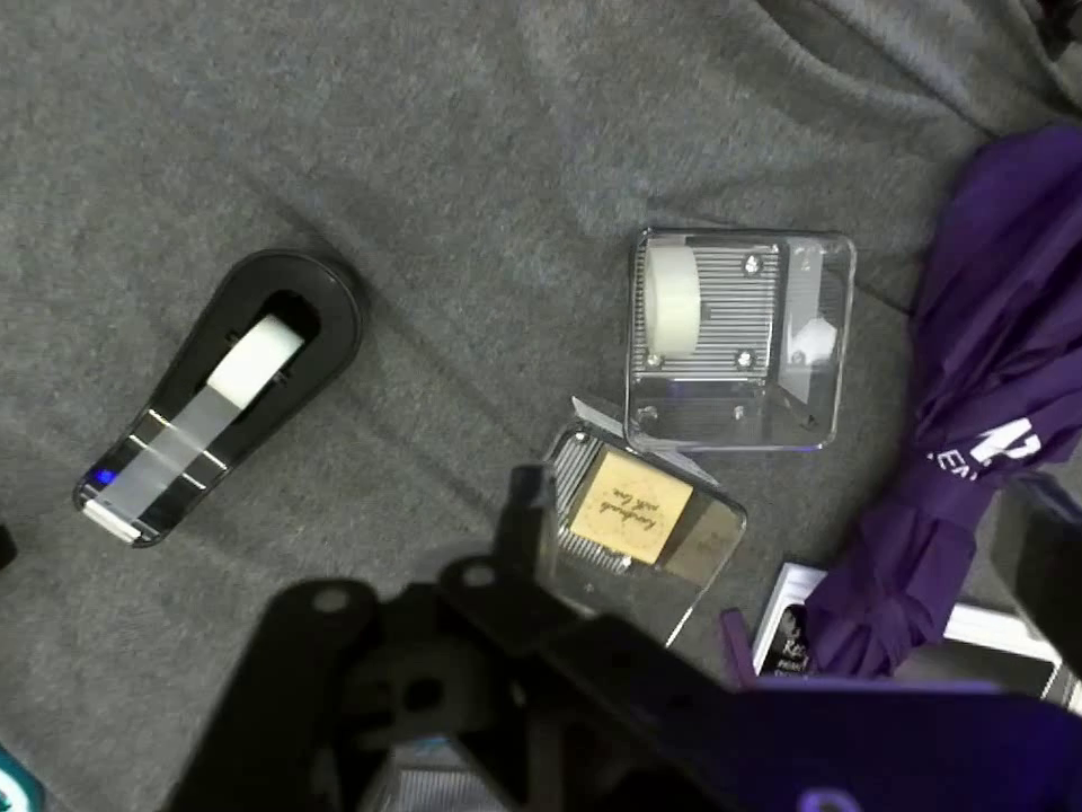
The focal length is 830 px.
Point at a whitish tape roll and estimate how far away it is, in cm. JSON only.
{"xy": [672, 277], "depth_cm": 38.6}
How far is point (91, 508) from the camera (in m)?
0.400
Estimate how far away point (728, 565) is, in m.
0.485
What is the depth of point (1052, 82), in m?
0.406
